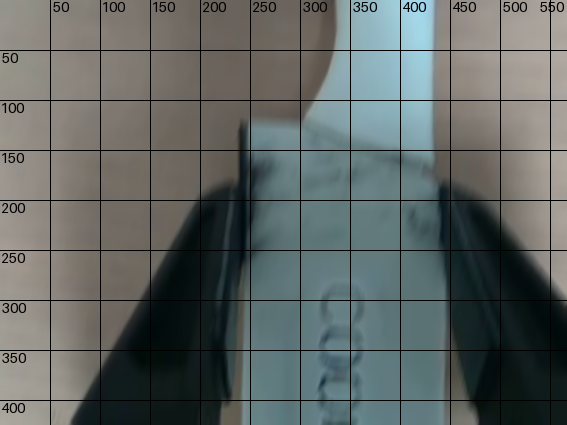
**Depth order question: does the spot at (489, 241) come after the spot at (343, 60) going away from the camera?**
no

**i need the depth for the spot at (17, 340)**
Estimated at 12.6 centimetres.

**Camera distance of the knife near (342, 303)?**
About 11.5 centimetres from the camera.

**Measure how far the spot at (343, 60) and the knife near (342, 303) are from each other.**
Somewhere around 5.6 centimetres.

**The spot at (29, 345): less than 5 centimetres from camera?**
no

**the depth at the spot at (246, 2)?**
14.4 centimetres from the camera.

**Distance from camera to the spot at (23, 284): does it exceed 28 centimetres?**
no

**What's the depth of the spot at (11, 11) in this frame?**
It's roughly 14.3 centimetres from the lens.

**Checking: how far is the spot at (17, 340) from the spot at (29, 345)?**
They're about 0.3 centimetres apart.

